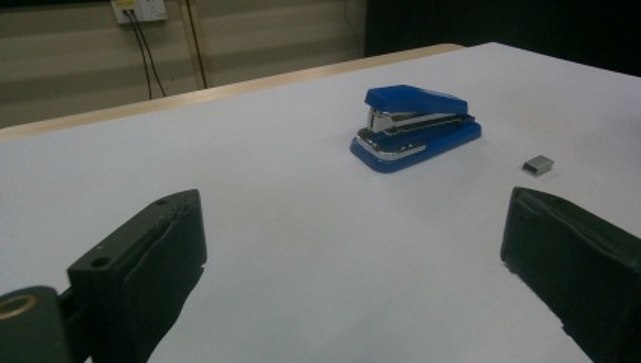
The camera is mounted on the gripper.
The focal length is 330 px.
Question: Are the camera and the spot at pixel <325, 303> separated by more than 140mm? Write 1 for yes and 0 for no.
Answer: 1

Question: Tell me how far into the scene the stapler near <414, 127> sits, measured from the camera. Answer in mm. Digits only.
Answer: 295

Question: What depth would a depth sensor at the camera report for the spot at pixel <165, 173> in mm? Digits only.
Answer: 284

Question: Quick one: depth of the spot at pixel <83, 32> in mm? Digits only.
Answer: 1112

